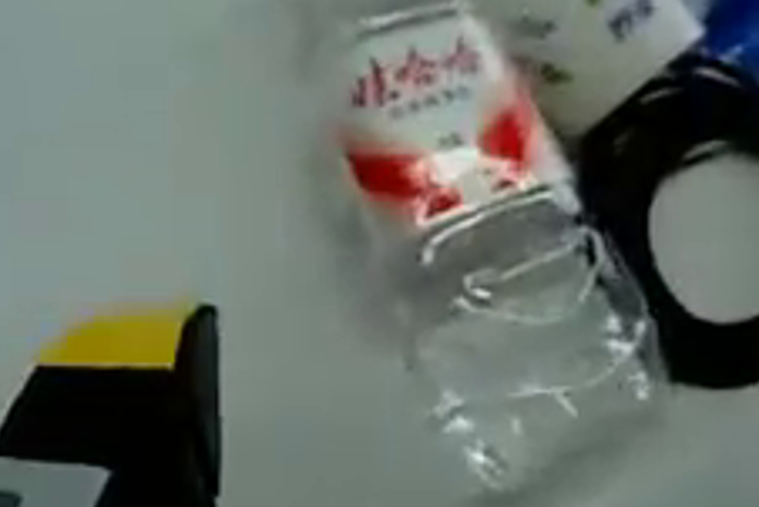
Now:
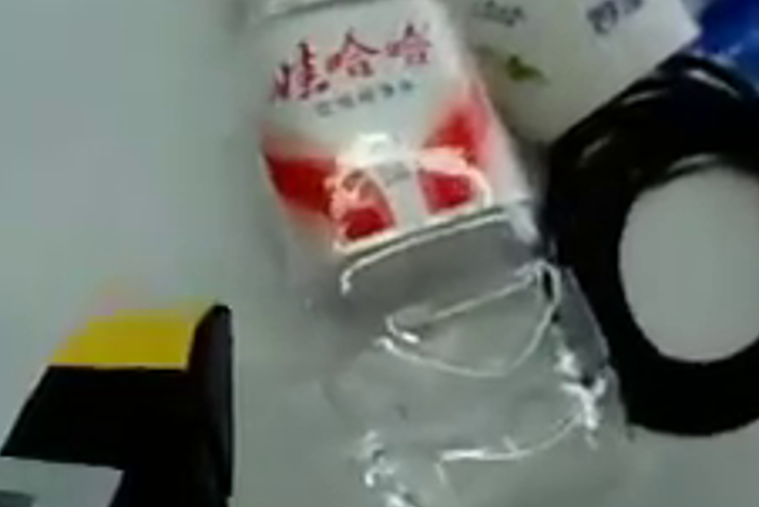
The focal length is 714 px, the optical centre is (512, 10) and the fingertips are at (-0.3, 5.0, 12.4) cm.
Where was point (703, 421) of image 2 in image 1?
[732, 377]
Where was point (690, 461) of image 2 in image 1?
[723, 406]
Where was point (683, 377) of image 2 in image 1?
[713, 335]
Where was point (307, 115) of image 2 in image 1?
[383, 119]
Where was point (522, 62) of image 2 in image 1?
[554, 67]
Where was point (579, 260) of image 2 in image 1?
[616, 229]
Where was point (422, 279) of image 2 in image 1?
[488, 247]
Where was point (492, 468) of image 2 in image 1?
[555, 411]
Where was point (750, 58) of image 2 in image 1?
[752, 55]
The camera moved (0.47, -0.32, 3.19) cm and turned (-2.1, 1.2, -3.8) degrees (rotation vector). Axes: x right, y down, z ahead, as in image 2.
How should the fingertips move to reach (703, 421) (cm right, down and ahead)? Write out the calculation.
Same point in image 1: (732, 377)
Lens distortion: too large to triangulate
Estimated depth: about 16.9 cm
Right of the camera: about 5.3 cm
Down from the camera: about 11.4 cm
From the fingertips = (right, down, depth) - fingertips = (5.3, 11.4, 16.9) - (-0.3, 5.0, 12.4) = (5.6, 6.4, 4.5) cm
Is that point where the fingertips would close? no
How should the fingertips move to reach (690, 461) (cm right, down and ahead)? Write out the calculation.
Same point in image 1: (723, 406)
Lens distortion: too large to triangulate
Estimated depth: about 16.5 cm
Right of the camera: about 4.9 cm
Down from the camera: about 12.5 cm
From the fingertips = (right, down, depth) - fingertips = (4.9, 12.5, 16.5) - (-0.3, 5.0, 12.4) = (5.2, 7.5, 4.1) cm
Is that point where the fingertips would close? no
